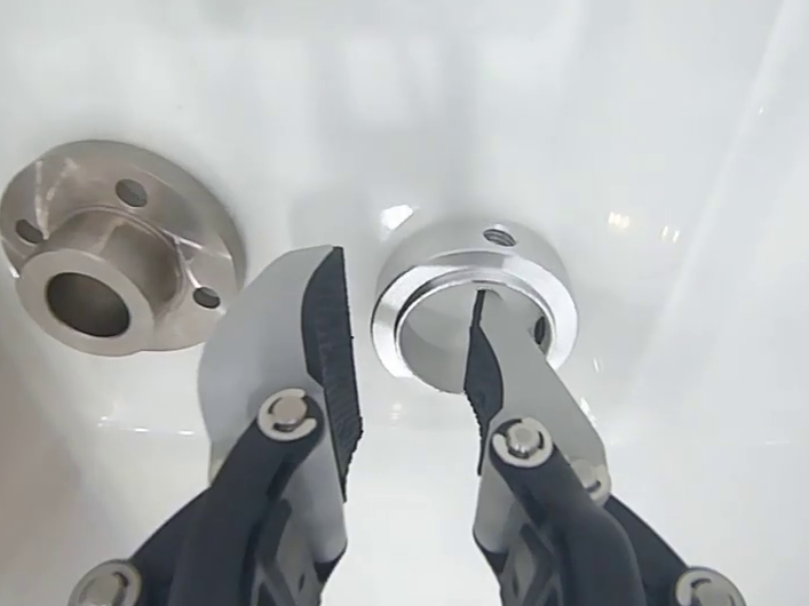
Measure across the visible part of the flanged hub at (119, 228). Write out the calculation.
Actual size ≈ 4.6 cm
Edge pixels: (108, 141), (136, 352)
Apparent size = √((136 - 108)² + (352 - 141)²) = 213 px
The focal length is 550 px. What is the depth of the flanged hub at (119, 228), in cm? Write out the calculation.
Distance from the camera = focal length × actual size / apparent size = 550 × 4.6 / 213 = 11.9 cm
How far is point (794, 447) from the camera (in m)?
0.176
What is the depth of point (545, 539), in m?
0.075
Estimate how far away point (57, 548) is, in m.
0.159
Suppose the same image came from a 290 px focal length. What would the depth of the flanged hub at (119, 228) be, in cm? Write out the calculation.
Distance from the camera = focal length × actual size / apparent size = 290 × 4.6 / 213 = 6.3 cm
